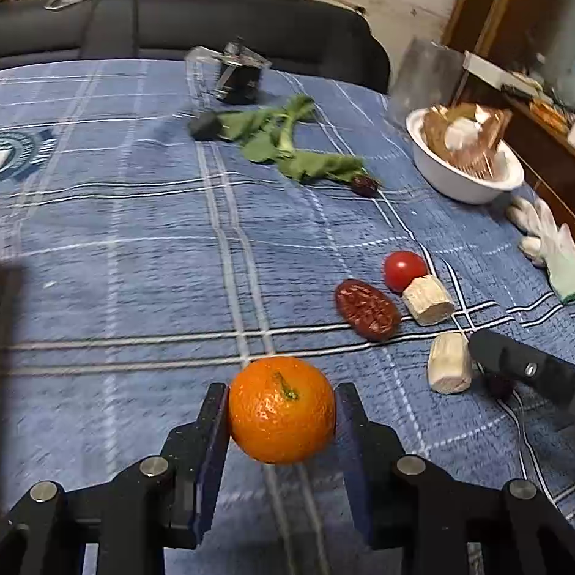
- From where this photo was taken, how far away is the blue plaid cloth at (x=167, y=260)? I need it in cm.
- Around 23.0 cm.
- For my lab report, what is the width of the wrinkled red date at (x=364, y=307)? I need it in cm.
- Around 2.7 cm.
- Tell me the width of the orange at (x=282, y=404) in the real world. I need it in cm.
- Around 3.2 cm.
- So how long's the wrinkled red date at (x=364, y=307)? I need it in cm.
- Around 4.4 cm.
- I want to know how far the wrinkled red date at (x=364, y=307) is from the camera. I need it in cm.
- Around 21.9 cm.
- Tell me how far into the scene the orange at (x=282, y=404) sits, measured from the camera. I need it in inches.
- Around 4.1 in.
